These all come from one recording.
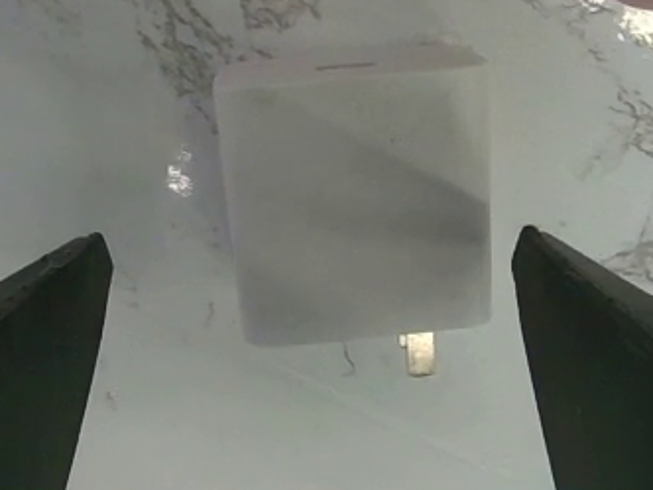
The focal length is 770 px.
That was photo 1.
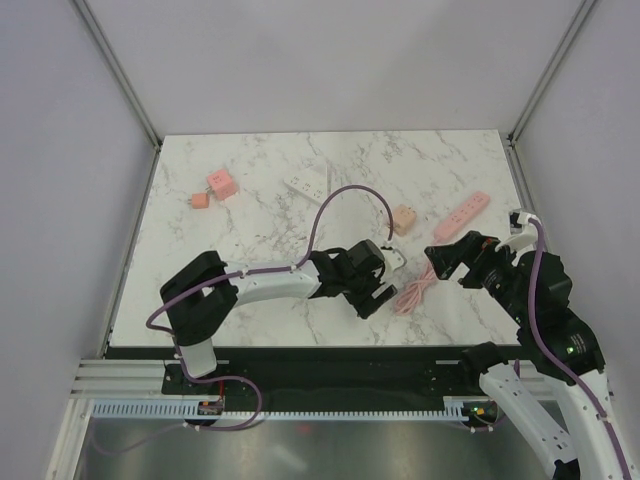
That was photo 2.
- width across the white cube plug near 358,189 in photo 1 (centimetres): 5
